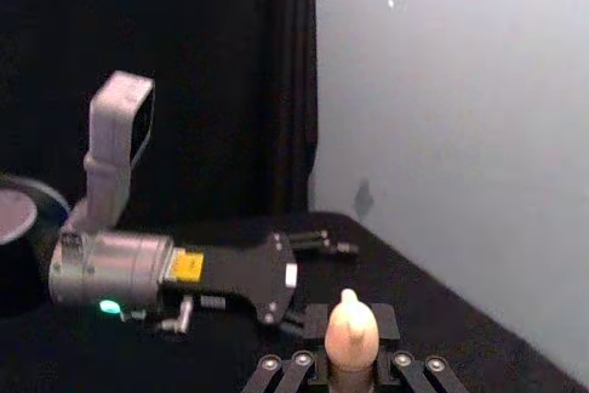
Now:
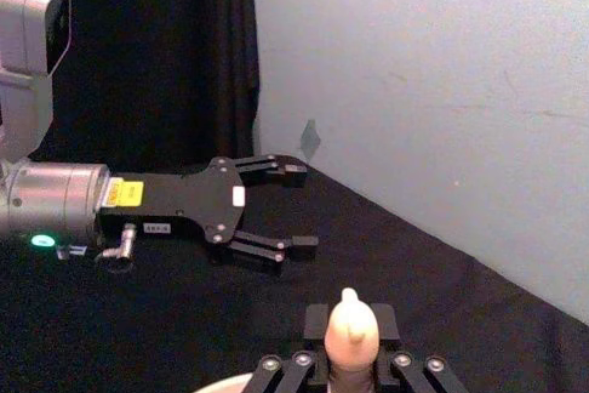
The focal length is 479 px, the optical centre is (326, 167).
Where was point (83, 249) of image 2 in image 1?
[143, 314]
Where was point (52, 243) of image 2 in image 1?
[117, 309]
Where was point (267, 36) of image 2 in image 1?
[327, 97]
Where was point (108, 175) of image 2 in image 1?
[172, 246]
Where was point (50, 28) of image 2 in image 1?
[135, 126]
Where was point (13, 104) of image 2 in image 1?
[98, 189]
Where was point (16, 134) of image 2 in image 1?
[97, 212]
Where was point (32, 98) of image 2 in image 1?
[114, 186]
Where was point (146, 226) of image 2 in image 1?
[203, 298]
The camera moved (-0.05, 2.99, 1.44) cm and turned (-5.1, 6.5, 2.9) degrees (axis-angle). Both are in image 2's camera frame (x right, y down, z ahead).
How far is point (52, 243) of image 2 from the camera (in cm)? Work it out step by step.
Match in image 1: (117, 309)
Lens distortion: small
Corrected for the turn = (117, 309) rotated by (5.1, -6.5, -2.9) degrees = (61, 282)
Parallax in y = 282 - 243 = 39 px
Pixels from centre = 282 - 167 = 115 px
Depth = (focal length * move down - pixels from centre * move ahead) / parallax = (479 * 2.99 - 115 * 1.44) / 39 = (1432.21 - 165.6) / 39 = 1266.61 / 39 = 32.5 cm
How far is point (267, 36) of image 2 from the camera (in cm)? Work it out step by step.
Match in image 1: (327, 97)
Lens distortion: small
Corrected for the turn = (327, 97) rotated by (5.1, -6.5, -2.9) degrees = (267, 54)
Parallax in y = 54 - 36 = 18 px
Pixels from centre = 54 - 167 = -113 px
Depth = (focal length * move down - pixels from centre * move ahead) / parallax = (479 * 2.99 - (-113) * 1.44) / 18 = (1432.21 - (-162.72)) / 18 = 1594.93 / 18 = 88.6 cm
